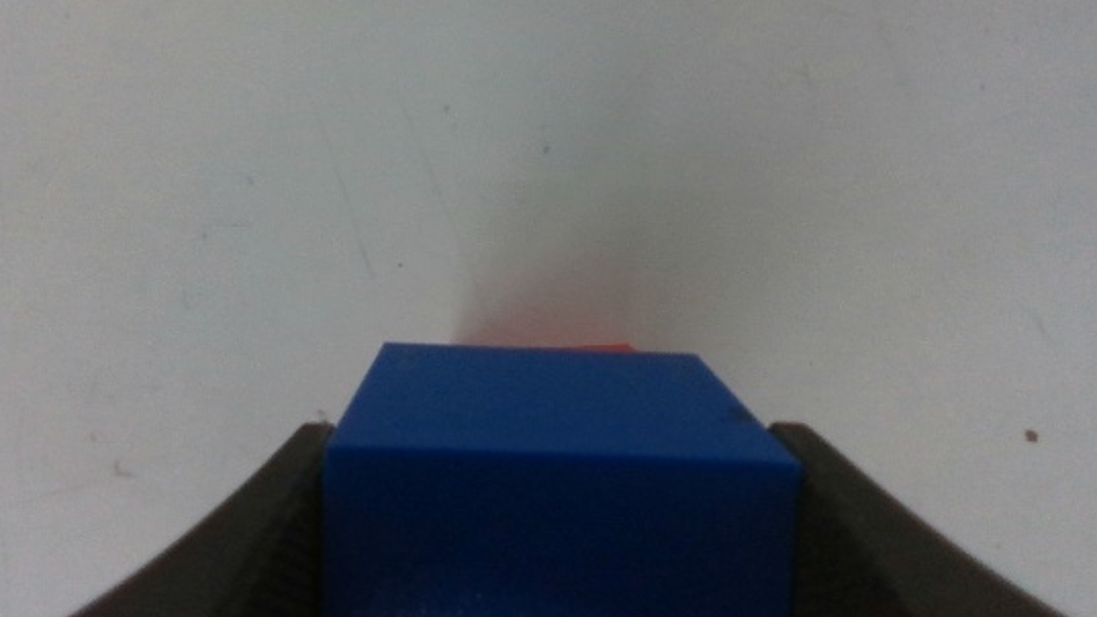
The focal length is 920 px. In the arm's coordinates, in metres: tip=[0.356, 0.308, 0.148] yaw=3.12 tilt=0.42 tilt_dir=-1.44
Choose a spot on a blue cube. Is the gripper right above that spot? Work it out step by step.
Blue cube: at (552, 485)
Going straight down, the gripper lands at: (544, 504)
Error right in the image ≈ 0.001 m
Error up in the image ≈ 0.002 m
Image right, in the arm's axes = (cos(yaw), sin(yaw)) = (cos(3.12), sin(3.12)) = (-1.000, 0.022)
Image up, in the arm's axes = (-sin(yaw), cos(yaw)) = (-0.022, -1.000)
Move = error right × image right + error up × image up = 0.001 × (-1.000, 0.022) + 0.002 × (-0.022, -1.000) = (-0.001, -0.002) m
New position = tip + move = (0.356, 0.308) + (-0.001, -0.002) = (0.355, 0.306) m
Length of the move = √((-0.001)² + (-0.002)²) = 0.002 m
Lined up (within 0.02 m)? 0.002 < 0.02, so yes
